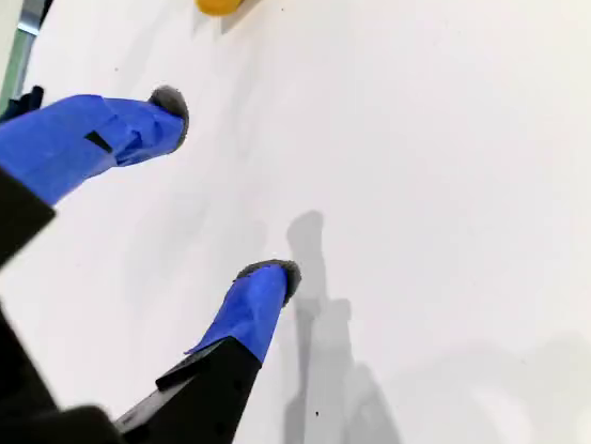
<question>I'd like to know which is nearer the camera: point x=388, y=394 or point x=143, y=23.</question>
<answer>point x=388, y=394</answer>
<question>Say the depth of point x=437, y=364.</question>
<answer>134 millimeters</answer>
<question>In this picture, how far from the camera is point x=350, y=183?</question>
<answer>173 millimeters</answer>
<question>Can you tell how far point x=364, y=215 is from the camera?</question>
<answer>164 millimeters</answer>
<question>From the camera, how far is point x=420, y=107?</question>
<answer>155 millimeters</answer>
